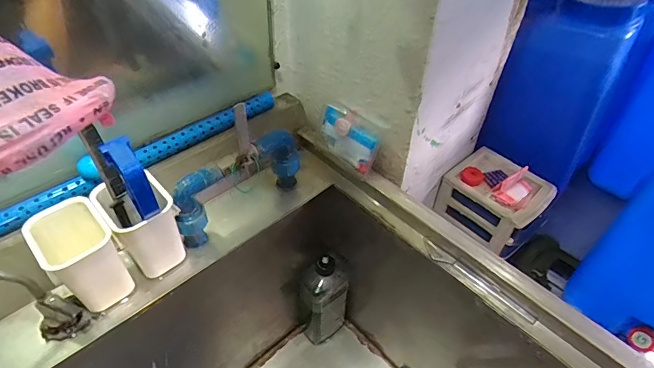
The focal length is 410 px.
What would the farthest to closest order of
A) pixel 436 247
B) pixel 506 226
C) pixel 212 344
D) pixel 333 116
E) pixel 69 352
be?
1. pixel 212 344
2. pixel 506 226
3. pixel 333 116
4. pixel 436 247
5. pixel 69 352

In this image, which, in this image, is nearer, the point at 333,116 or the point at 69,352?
the point at 69,352

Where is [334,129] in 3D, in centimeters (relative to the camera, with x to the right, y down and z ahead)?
(1.1, -8.4, 63.2)

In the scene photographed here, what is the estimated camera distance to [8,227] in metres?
0.484

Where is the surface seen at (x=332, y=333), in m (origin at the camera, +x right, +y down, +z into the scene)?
(0.012, 0.315, 0.865)

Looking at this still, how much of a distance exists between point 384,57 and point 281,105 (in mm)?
218

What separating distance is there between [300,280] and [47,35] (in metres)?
0.752

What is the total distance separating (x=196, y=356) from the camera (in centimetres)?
81.2

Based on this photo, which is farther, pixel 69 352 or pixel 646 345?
pixel 646 345

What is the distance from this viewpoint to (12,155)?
0.399 feet

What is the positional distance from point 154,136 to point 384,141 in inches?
13.14

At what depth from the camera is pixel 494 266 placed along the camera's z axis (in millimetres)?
517

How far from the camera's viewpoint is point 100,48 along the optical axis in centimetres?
100.1

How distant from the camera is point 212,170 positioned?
51.1 cm

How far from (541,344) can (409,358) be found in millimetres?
381

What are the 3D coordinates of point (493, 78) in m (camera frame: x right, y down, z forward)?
(0.273, -0.174, 0.671)

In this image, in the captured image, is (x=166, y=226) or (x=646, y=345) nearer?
(x=166, y=226)

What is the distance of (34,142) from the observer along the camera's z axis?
125 millimetres

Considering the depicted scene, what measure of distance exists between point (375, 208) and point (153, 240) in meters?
0.310

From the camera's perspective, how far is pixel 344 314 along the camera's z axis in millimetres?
852

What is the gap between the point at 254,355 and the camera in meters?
0.803

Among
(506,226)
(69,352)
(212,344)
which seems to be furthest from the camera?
(212,344)

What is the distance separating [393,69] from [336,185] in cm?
20.3
